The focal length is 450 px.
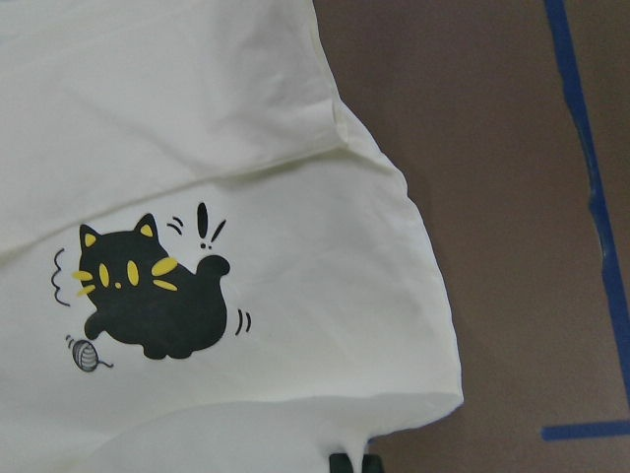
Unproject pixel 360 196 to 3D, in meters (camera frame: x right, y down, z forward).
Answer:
(0.030, -0.026, 0.311)

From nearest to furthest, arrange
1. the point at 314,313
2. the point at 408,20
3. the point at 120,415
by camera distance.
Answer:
1. the point at 408,20
2. the point at 314,313
3. the point at 120,415

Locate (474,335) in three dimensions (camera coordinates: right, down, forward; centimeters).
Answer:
(10.7, 6.8, 30.7)

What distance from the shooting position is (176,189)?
354mm

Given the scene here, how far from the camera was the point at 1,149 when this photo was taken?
401 millimetres

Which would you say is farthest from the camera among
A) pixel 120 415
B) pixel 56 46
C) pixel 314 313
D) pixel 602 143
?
pixel 120 415

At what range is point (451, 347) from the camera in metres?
0.308

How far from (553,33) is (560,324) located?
17.7cm

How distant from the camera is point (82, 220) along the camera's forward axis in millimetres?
387

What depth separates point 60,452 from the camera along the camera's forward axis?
43.5cm

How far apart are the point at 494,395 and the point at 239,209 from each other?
8.75 inches

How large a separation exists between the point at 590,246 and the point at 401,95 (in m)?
0.150

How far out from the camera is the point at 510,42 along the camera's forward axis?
274 mm

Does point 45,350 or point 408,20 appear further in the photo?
point 45,350

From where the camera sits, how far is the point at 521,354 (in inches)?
11.80

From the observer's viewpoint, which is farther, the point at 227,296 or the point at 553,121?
the point at 227,296

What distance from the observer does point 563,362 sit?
0.961 ft

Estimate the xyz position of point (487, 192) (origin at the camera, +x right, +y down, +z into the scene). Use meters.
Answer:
(0.109, -0.027, 0.290)

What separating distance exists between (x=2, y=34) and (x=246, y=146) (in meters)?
0.242

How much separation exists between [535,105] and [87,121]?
0.332 metres

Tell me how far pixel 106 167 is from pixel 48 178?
0.063 m

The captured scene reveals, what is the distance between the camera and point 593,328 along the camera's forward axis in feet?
0.933

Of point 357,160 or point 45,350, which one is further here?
point 45,350
